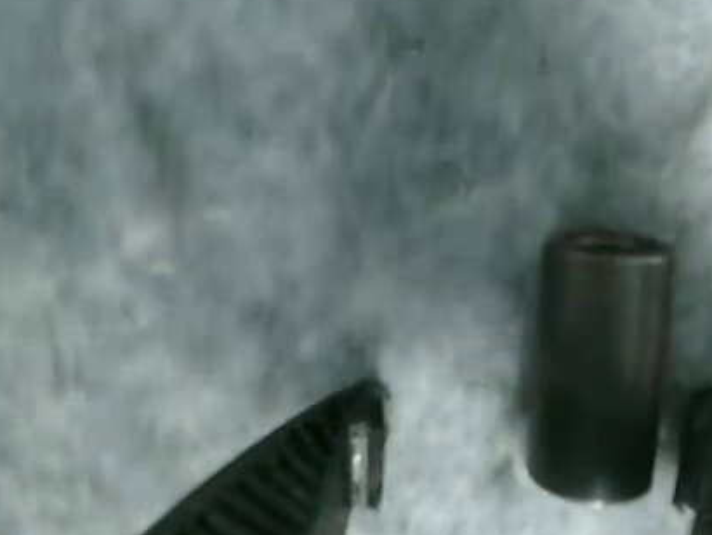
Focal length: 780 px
Prompt: From where this photo was taken, how far away is the dark sleeve located at (599, 365)? [centimeters]
Response: ~9.8 cm

Prompt: hey which is further back, pixel (58, 419) or pixel (190, 499)
Response: pixel (58, 419)

Prompt: Quick one: depth of pixel (171, 271)? [centimeters]
Response: ~11.4 cm

Prompt: Is the separation between pixel (75, 184) and the camera under 7 cm? Return a boolean.
Response: false

Prompt: Quick one: depth of pixel (473, 108)? [centimeters]
Response: ~10.4 cm

Prompt: Checking: how far is pixel (450, 23) from my camera right now? [centimeters]
Response: ~10.1 cm

Prompt: Guess how far pixel (549, 35) is from the lens. [centimeters]
Response: ~10.1 cm

